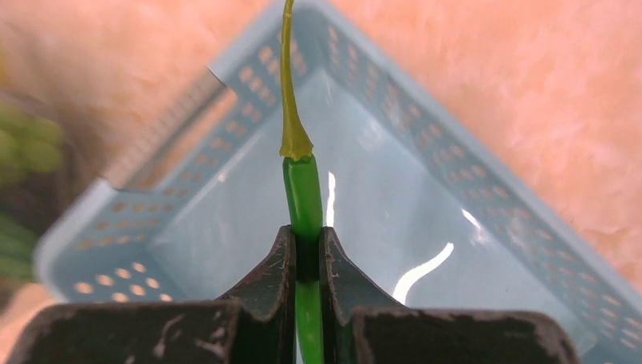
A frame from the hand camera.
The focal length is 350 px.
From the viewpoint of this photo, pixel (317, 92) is 25.7 centimetres away.
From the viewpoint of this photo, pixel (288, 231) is 13.1 centimetres away.
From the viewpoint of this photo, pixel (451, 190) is 23.8 centimetres away.
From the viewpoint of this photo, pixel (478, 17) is 24.7 centimetres away.
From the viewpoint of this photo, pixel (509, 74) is 24.4 centimetres away.
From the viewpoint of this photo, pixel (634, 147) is 23.3 centimetres away.
